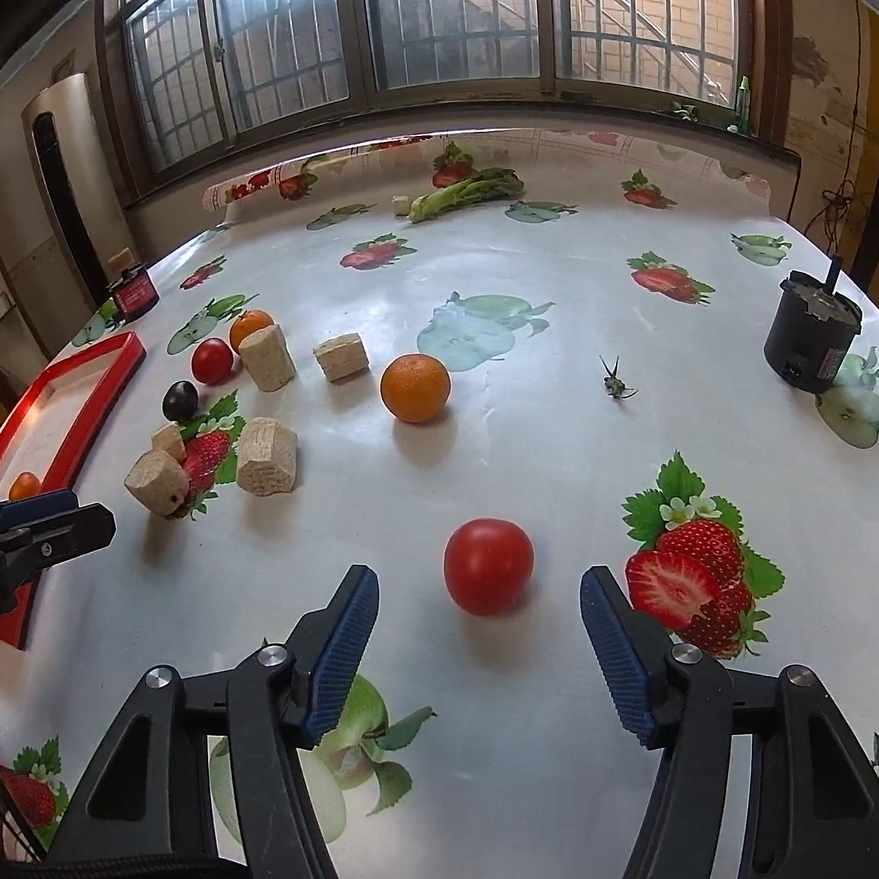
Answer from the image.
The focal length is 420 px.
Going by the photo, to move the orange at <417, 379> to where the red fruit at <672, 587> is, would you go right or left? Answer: Right
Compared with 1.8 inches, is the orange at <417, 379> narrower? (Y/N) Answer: Y
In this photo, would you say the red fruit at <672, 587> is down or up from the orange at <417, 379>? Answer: Down
